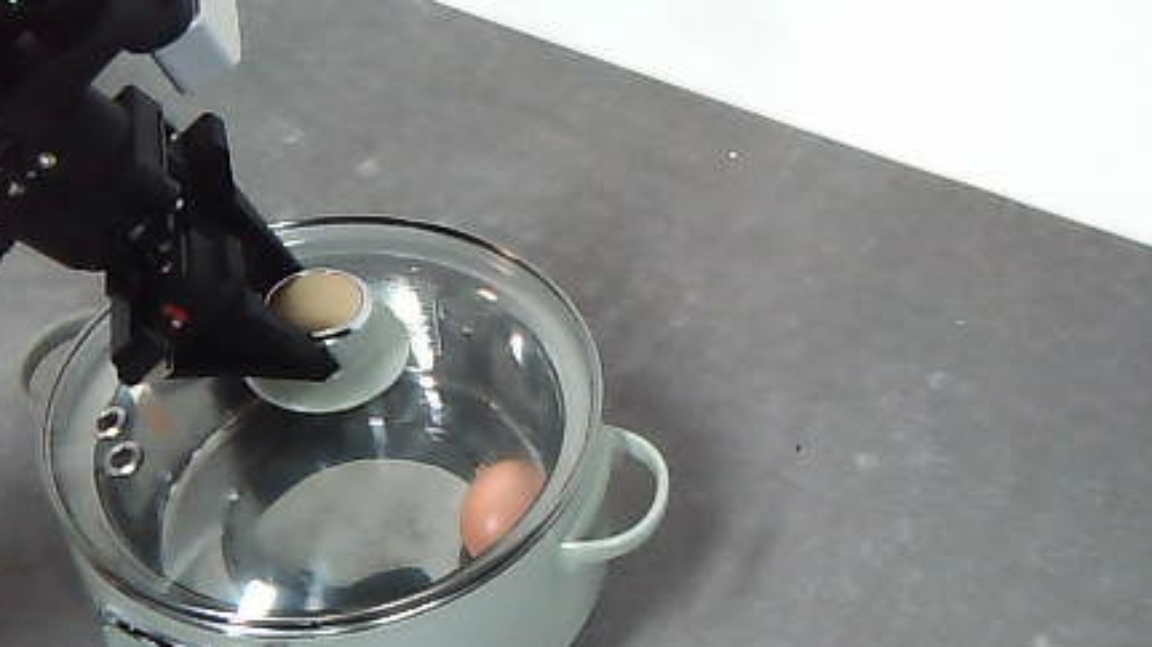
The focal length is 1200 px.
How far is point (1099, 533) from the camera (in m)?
0.681
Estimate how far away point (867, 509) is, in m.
0.683
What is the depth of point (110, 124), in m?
0.416
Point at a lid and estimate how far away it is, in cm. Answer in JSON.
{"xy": [236, 509], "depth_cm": 61.3}
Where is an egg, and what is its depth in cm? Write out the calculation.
Location: (503, 487)
Edge pixels: (462, 533), (531, 463)
Apparent span = √((531 − 462)² + (533 − 463)²) = 98 px
Physical span ≈ 4.8 cm
Depth = focal length × physical span ÷ apparent span = 1200 × 4.8 ÷ 98 = 58.8 cm
